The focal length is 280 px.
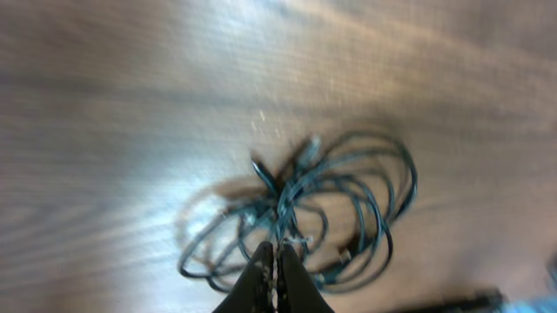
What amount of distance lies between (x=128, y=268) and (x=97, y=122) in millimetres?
132

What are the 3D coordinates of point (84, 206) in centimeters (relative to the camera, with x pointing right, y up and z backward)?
(-14.1, -3.6, -20.3)

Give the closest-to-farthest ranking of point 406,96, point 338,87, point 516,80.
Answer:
1. point 338,87
2. point 406,96
3. point 516,80

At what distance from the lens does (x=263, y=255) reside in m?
0.081

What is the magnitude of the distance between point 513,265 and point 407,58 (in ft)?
1.543

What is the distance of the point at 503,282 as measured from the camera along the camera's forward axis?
1.636 ft

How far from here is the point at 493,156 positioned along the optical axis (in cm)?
32.4

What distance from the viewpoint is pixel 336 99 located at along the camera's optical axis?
0.227m

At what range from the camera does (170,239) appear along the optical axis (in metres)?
0.239

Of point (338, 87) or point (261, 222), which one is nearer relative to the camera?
point (338, 87)

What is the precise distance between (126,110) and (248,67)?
0.085 metres

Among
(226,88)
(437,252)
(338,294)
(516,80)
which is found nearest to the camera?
(226,88)

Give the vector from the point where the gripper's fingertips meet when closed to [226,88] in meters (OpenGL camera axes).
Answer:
(-0.036, 0.081, -0.101)

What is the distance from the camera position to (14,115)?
165mm

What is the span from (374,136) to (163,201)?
7.42 inches

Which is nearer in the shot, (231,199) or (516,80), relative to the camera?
(231,199)

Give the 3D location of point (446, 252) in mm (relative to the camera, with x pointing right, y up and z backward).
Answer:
(232, -133, -390)

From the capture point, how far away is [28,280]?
0.707 feet

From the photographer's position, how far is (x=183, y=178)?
217mm

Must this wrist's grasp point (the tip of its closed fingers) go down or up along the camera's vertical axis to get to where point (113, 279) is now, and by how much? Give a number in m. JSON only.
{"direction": "down", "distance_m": 0.071}

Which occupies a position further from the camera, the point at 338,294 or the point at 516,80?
the point at 338,294

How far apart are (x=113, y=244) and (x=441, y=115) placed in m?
0.312

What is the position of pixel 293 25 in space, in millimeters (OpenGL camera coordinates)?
(10, 89, -191)

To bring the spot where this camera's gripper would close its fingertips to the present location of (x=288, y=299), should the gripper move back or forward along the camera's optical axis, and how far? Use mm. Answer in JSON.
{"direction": "back", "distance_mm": 36}

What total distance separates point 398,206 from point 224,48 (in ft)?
0.803

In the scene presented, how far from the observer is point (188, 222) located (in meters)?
0.236

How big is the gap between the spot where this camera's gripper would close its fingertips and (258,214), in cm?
15.8
